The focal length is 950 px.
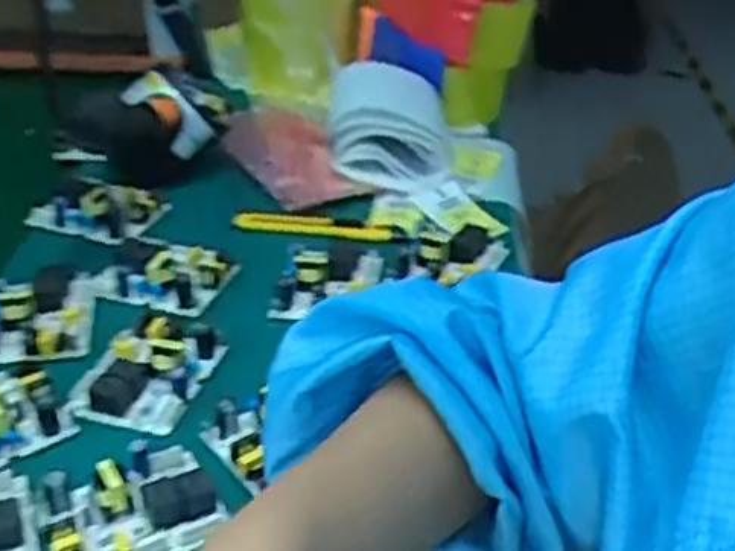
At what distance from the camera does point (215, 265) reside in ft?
2.13

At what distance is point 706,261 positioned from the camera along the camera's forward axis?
35.3cm

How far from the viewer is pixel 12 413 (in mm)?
524

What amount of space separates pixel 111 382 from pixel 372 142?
320mm

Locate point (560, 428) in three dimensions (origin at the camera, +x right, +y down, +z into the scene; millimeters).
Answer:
(79, 62, 383)

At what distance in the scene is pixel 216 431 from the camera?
517 millimetres

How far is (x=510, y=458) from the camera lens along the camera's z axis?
1.277ft

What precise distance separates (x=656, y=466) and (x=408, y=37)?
0.62m

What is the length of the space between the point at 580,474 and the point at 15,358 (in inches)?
13.56

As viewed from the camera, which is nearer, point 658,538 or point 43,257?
point 658,538

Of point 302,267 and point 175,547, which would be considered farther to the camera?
point 302,267

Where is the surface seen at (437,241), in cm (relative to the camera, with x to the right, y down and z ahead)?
(5.0, -2.4, 67.1)

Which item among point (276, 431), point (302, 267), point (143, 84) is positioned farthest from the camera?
point (143, 84)

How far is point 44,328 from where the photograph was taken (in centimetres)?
59.1

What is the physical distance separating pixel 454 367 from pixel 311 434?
7.7 cm

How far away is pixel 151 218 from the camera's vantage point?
28.80 inches

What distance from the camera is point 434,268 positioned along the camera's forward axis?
64.4cm

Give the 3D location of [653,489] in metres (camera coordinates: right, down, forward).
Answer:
(0.115, 0.086, 0.375)

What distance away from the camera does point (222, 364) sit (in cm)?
57.3

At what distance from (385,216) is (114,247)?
206 millimetres

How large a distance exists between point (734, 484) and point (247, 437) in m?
0.27

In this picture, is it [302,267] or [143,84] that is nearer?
[302,267]

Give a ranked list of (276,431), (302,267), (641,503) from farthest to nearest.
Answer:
(302,267) > (276,431) > (641,503)
